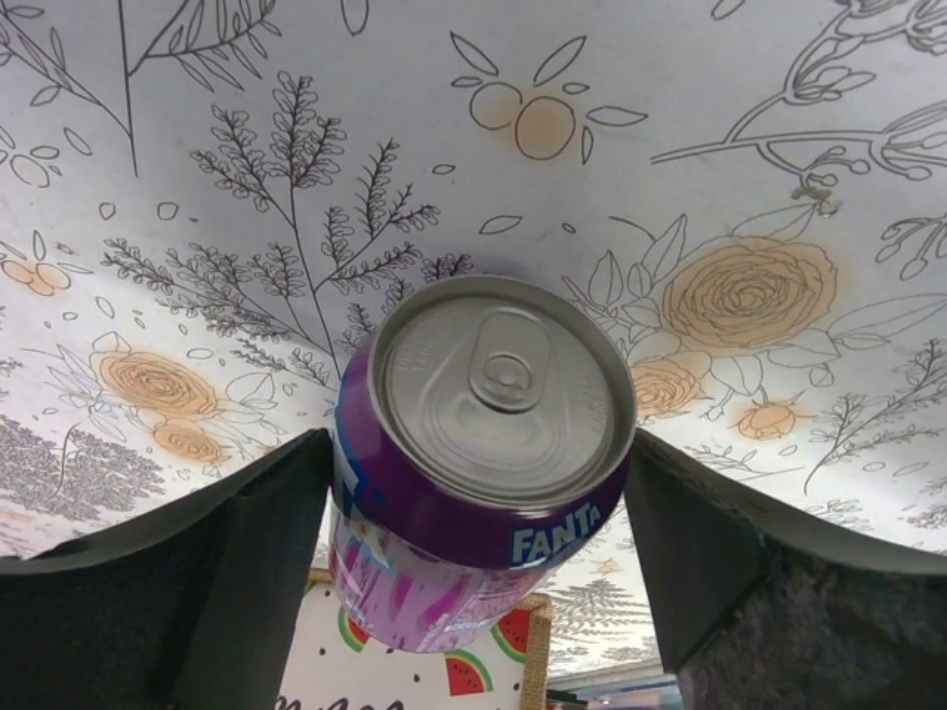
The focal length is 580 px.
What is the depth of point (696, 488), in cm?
10.1
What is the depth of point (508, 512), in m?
0.101
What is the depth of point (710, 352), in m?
0.153
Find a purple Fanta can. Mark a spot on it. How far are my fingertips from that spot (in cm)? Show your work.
Where the fingertips would meet: pixel (476, 434), depth ≈ 14.9 cm
Purple Fanta can: pixel (484, 410), depth ≈ 10.9 cm
Forward = object depth - fingertip depth = 10.9 - 14.9 = -4.0 cm
Right of the fingertips ≈ 0.2 cm
Down from the fingertips ≈ -0.9 cm
Total distance = √(forward² + right² + down²) = √((-4.0)² + 0.2² + (-0.9)²) = 4.1 cm
